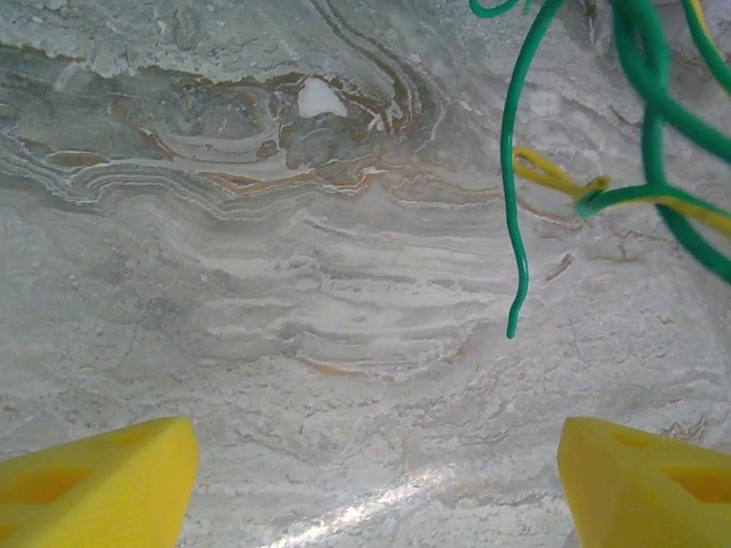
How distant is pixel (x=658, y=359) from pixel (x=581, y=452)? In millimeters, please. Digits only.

219

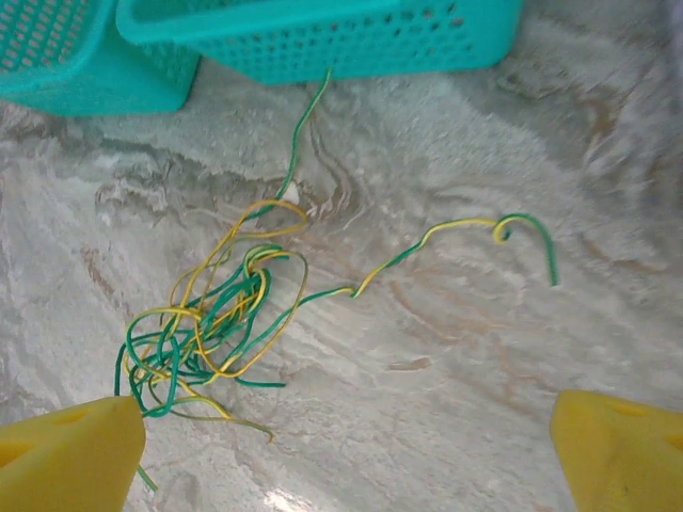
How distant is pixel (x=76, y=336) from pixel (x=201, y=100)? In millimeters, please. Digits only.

236

